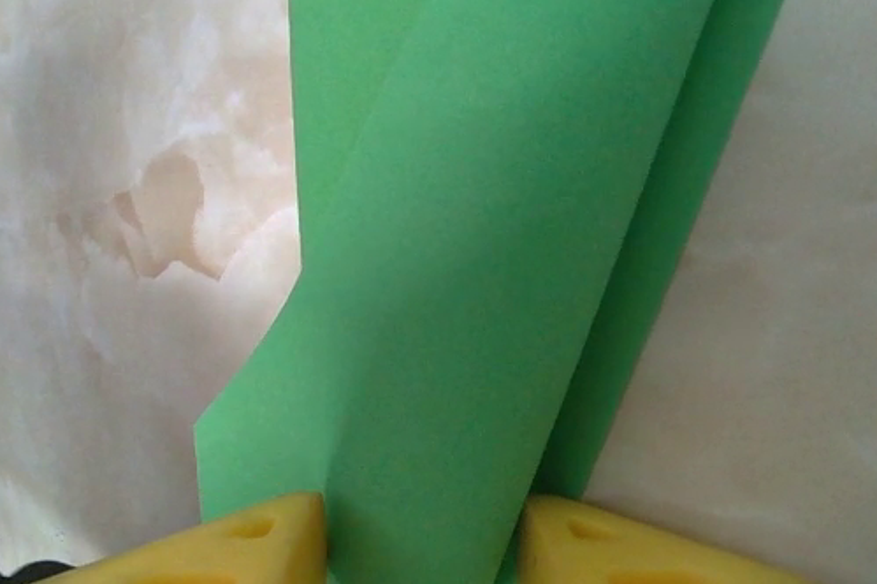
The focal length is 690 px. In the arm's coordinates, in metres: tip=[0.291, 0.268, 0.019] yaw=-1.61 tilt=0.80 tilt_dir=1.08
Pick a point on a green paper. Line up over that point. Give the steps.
Green paper: at (466, 211)
Where the gripper would land: (426, 529)
Gap right in the image ≈ 0.009 m
Gap up in the image ≈ 0.043 m
Image right, in the arm's axes = (cos(yaw), sin(yaw)) = (cos(-1.61), sin(-1.61)) = (-0.039, -0.999)
Image up, in the arm's axes = (-sin(yaw), cos(yaw)) = (0.999, -0.039)
Move = gap right × image right + gap up × image up = 0.009 × (-0.039, -0.999) + 0.043 × (0.999, -0.039) = (0.043, -0.011) m
Target = tip + move = (0.291, 0.268) + (0.043, -0.011) = (0.334, 0.257) m
Distance to move = √(0.043² + (-0.011)²) = 0.044 m
Lined up before moving (within 0.02 m)? 0.044 ≥ 0.02, so no
